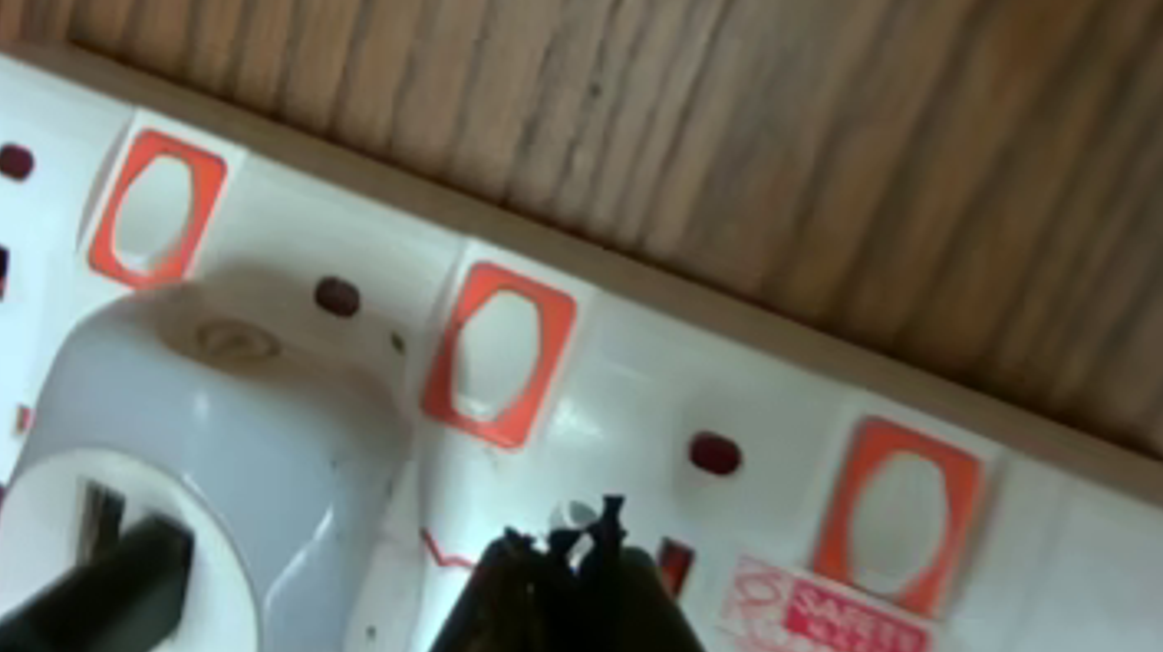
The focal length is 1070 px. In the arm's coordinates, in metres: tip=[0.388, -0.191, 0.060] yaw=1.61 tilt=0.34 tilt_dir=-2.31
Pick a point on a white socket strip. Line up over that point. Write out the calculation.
White socket strip: at (966, 604)
Where the gripper would land: (676, 419)
Gap right in the image ≈ 0.036 m
Gap up in the image ≈ -0.018 m
Image right, in the arm's axes = (cos(yaw), sin(yaw)) = (cos(1.61), sin(1.61)) = (-0.039, 0.999)
Image up, in the arm's axes = (-sin(yaw), cos(yaw)) = (-0.999, -0.039)
Move = gap right × image right + gap up × image up = 0.036 × (-0.039, 0.999) + (-0.018) × (-0.999, -0.039) = (0.017, 0.037) m
Goal = tip + move = (0.388, -0.191) + (0.017, 0.037) = (0.405, -0.154) m
Length of the move = √(0.017² + 0.037²) = 0.041 m
Lined up already (within 0.02 m)? 0.041 ≥ 0.02, so no
